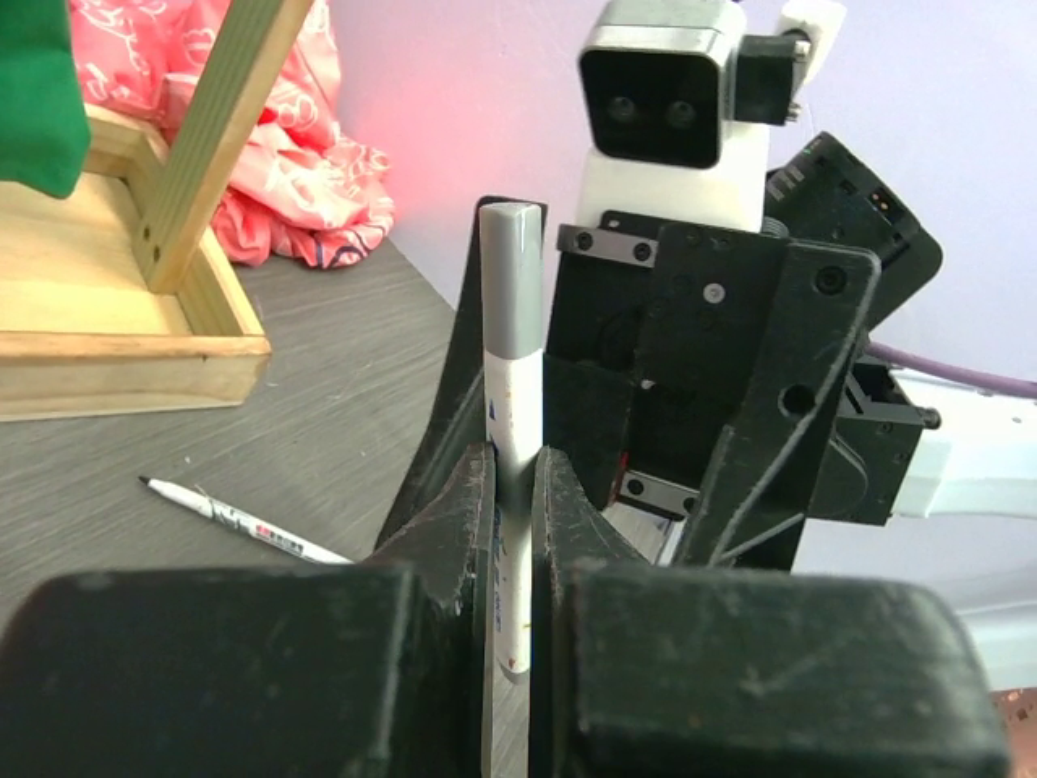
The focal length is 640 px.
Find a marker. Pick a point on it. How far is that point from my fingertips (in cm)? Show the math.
Where the fingertips would meet: pixel (509, 463), depth ≈ 14.9 cm
Marker: pixel (509, 226), depth ≈ 10.7 cm
Ahead = object depth - fingertip depth = 10.7 - 14.9 = -4.2 cm
Right of the fingertips ≈ 0.1 cm
Down from the fingertips ≈ -4.5 cm
Straight-line distance = √(ahead² + right² + down²) = √((-4.2)² + 0.1² + (-4.5)²) = 6.2 cm
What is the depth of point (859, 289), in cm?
15.6
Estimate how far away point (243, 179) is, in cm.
46.0
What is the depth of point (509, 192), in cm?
69.6
